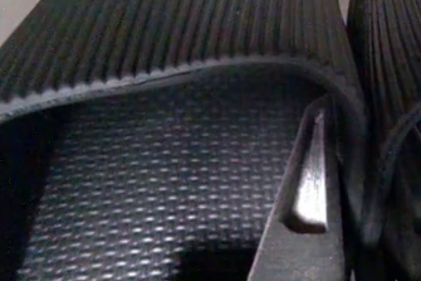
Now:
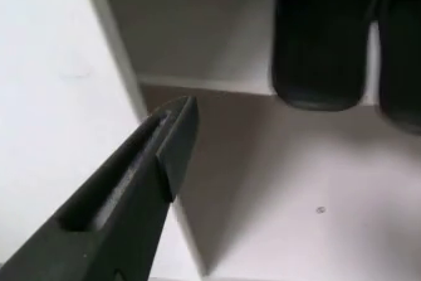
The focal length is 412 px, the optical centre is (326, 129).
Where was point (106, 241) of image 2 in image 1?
on the gripper
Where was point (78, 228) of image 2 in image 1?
on the gripper
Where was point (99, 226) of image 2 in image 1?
on the gripper
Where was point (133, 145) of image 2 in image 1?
on the gripper
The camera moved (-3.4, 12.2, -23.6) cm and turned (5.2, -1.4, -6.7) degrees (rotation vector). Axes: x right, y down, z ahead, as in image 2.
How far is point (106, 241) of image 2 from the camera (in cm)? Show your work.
Same point in image 1: it moves with the camera, so can't triangulate
Estimated depth ≈ 7.3 cm
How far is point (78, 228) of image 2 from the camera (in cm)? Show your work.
Same point in image 1: it moves with the camera, so can't triangulate
Estimated depth ≈ 7.8 cm
